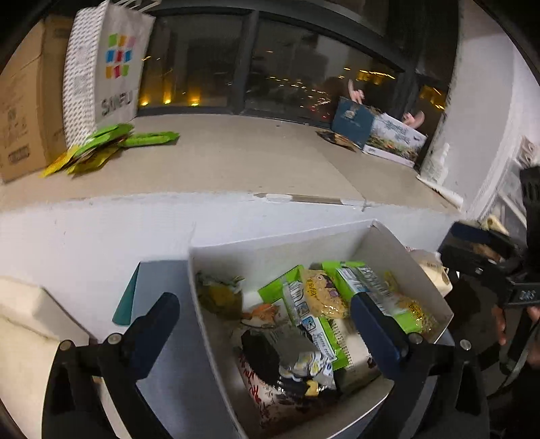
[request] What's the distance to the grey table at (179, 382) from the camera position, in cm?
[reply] around 18.6 centimetres
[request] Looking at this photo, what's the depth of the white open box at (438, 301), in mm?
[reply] around 201 millimetres
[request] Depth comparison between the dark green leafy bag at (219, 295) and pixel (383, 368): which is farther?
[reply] the dark green leafy bag at (219, 295)
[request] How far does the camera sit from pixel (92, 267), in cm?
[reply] around 28.7 centimetres
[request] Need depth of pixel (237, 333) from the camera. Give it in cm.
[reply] around 21.8 centimetres
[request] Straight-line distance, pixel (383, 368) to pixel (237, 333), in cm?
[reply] around 18.4 centimetres
